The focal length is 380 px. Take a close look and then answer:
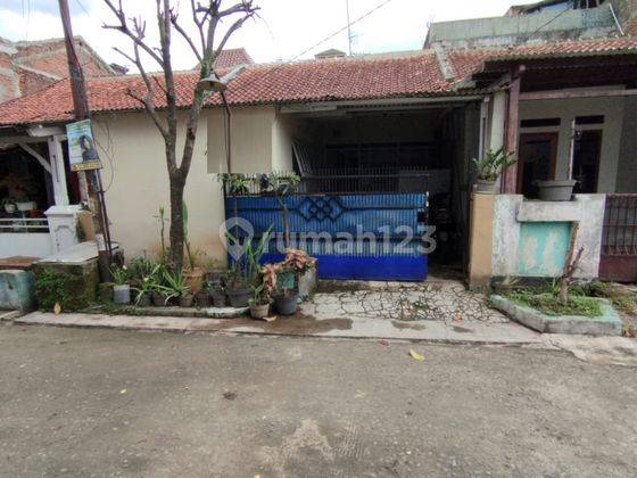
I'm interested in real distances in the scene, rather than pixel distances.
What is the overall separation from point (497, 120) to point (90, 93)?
8.51 m

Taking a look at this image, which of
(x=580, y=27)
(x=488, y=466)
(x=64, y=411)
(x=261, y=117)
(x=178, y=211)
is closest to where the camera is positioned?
(x=488, y=466)

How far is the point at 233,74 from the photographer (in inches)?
224

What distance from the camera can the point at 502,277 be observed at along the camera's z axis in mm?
5878

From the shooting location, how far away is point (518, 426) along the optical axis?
9.51 feet

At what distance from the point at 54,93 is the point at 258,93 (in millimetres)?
6501

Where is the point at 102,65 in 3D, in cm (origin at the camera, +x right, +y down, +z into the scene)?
(-828, -668, 1483)

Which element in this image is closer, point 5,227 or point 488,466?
point 488,466

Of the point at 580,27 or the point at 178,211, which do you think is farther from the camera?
the point at 580,27

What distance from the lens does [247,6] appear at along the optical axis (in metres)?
5.15

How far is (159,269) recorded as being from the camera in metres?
6.11

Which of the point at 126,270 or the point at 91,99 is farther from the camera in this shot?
the point at 91,99

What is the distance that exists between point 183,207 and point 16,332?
2.74 m

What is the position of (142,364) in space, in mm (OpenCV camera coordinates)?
(-1879, 1344, 4118)

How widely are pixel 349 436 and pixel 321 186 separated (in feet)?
22.0

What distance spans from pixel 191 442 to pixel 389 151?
9.56m

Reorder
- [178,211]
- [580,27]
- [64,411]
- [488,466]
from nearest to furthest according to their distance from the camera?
1. [488,466]
2. [64,411]
3. [178,211]
4. [580,27]

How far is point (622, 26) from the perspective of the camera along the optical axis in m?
11.8

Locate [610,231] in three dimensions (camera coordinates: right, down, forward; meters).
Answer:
(4.51, -0.12, 5.77)

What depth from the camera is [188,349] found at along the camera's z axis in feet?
14.6

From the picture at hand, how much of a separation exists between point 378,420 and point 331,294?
127 inches

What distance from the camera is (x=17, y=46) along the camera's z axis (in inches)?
533

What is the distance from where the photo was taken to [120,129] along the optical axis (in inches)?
291
